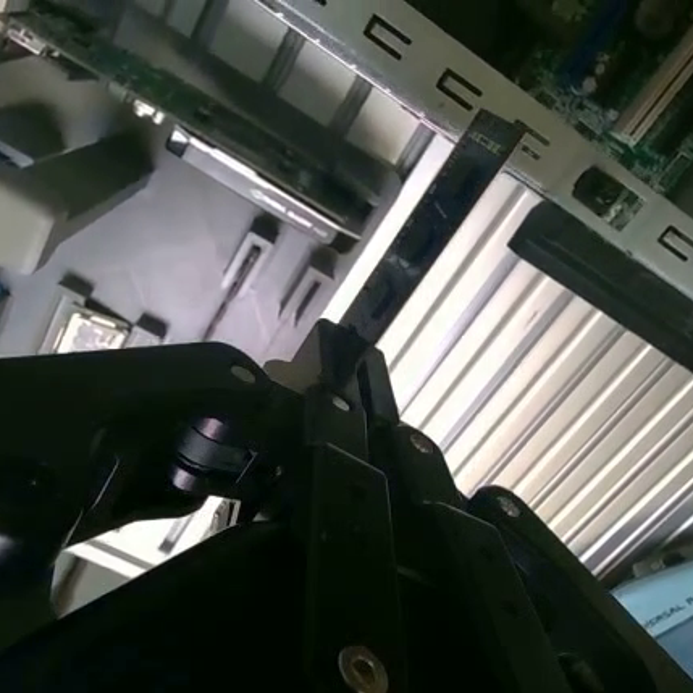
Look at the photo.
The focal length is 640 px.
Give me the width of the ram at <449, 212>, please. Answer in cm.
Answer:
I'd say 1.0 cm.
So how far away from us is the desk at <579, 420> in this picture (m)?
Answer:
0.401 m from the camera.
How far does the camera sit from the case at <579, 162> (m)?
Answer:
Roughly 0.168 m from the viewpoint.
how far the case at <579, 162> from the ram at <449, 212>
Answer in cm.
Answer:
5.3 cm or so.
